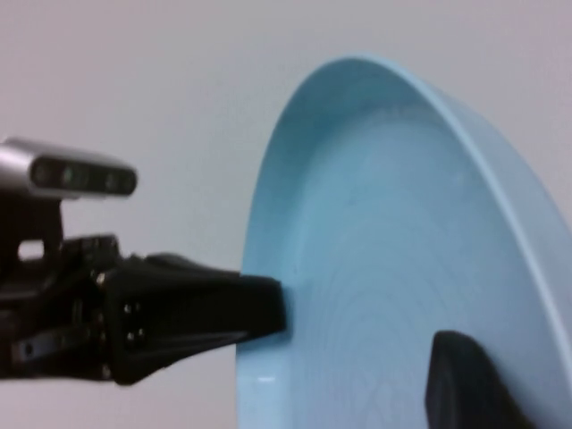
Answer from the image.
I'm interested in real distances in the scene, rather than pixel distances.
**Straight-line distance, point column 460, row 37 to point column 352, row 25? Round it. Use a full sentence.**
Point column 460, row 37 and point column 352, row 25 are 10 cm apart.

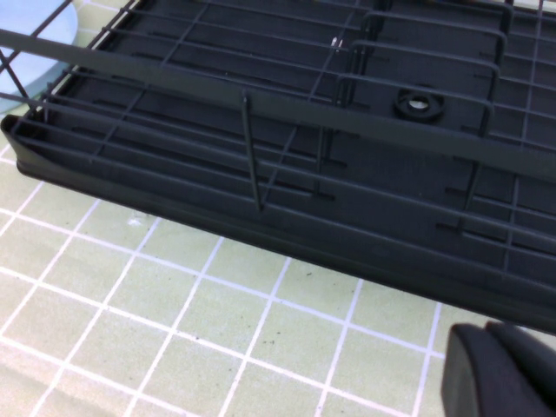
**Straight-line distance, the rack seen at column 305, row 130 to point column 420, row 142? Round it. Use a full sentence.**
The rack seen at column 305, row 130 and point column 420, row 142 are 16 cm apart.

